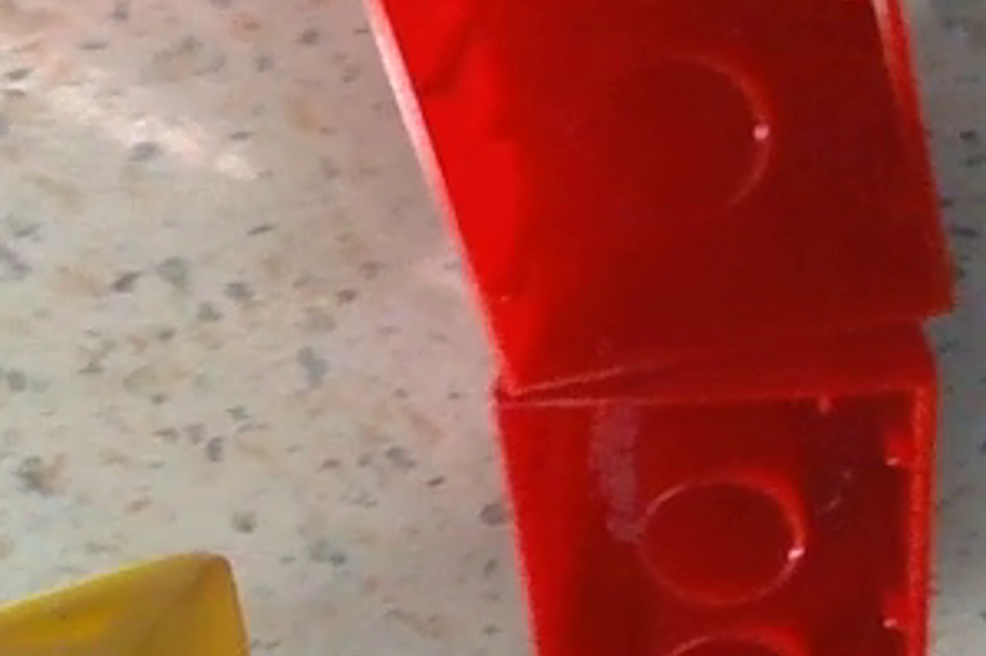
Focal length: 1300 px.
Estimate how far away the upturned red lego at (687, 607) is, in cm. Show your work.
True size: about 3.1 cm
Endpoints: (533, 628), (928, 575)
Size in the image = sqrt((928 - 533)^2 + (628 - 575)^2) = 399 px
Distance = focal length * true size / size in the image = 1300 * 3.1 / 399 = 10.1 cm
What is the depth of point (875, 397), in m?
0.094
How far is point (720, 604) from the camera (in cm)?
10.2
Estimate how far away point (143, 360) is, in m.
0.121
